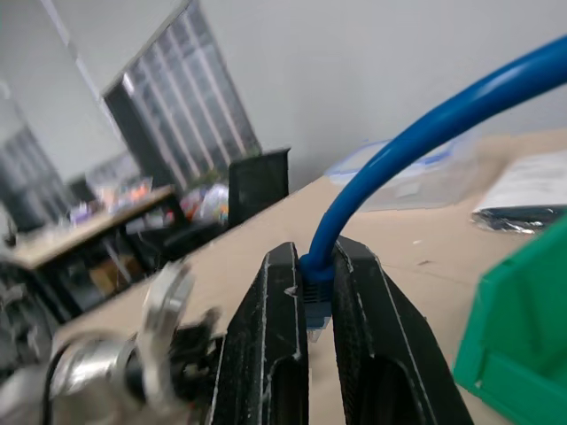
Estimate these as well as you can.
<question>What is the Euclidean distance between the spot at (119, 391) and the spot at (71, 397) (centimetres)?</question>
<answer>3.3 cm</answer>
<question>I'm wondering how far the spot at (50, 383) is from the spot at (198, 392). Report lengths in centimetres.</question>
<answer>10.4 cm</answer>
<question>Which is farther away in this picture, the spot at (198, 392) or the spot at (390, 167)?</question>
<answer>the spot at (198, 392)</answer>
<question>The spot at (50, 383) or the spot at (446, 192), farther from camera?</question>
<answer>the spot at (446, 192)</answer>
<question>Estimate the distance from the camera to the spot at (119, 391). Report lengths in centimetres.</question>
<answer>23.6 cm</answer>
